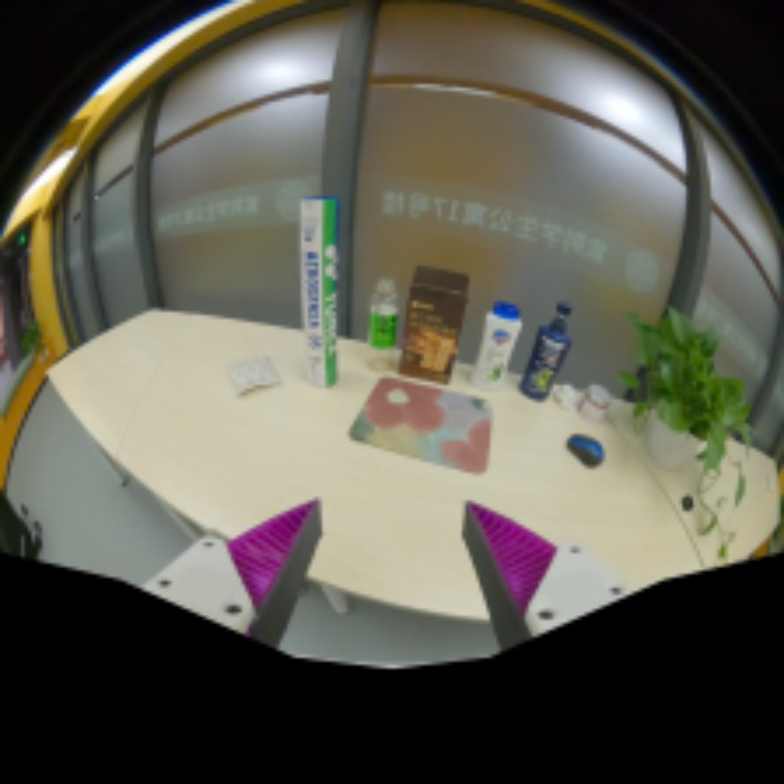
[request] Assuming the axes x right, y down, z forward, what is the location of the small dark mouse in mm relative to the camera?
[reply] (387, 111, 517)
